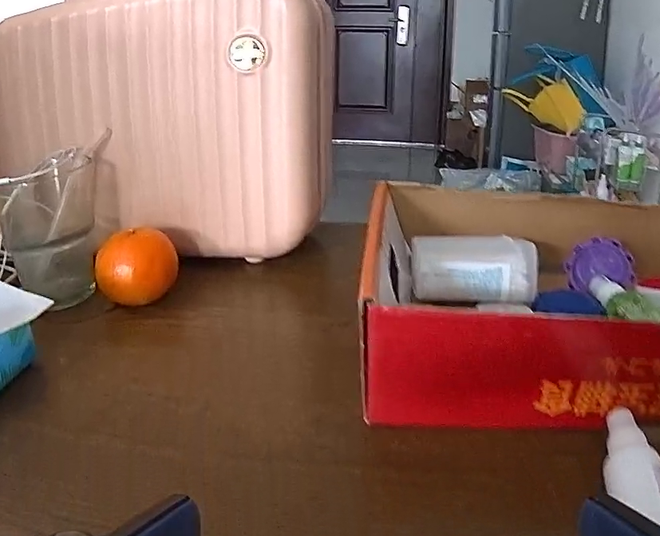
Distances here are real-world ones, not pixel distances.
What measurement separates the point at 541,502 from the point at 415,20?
455.2 cm

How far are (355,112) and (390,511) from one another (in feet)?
15.159

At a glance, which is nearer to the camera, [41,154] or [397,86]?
[41,154]

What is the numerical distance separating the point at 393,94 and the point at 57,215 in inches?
172.38

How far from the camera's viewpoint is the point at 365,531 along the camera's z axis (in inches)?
9.07

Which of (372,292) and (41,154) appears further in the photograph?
(41,154)

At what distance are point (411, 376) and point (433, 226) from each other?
0.224 m

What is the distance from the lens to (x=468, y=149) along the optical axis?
3861mm

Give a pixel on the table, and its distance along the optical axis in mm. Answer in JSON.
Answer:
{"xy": [235, 396], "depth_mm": 325}

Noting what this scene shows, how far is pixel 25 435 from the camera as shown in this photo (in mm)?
292

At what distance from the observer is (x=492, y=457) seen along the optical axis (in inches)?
10.65

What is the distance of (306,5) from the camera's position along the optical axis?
0.416 metres

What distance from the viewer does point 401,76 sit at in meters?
4.479

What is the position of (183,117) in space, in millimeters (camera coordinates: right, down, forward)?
(-112, -117, 440)

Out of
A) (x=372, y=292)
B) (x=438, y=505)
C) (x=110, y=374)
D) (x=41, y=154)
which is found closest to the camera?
(x=438, y=505)

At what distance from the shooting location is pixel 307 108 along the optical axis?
0.443 m

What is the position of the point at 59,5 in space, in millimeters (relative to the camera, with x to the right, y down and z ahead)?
(-226, -223, 427)

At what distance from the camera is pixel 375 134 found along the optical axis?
15.401 feet
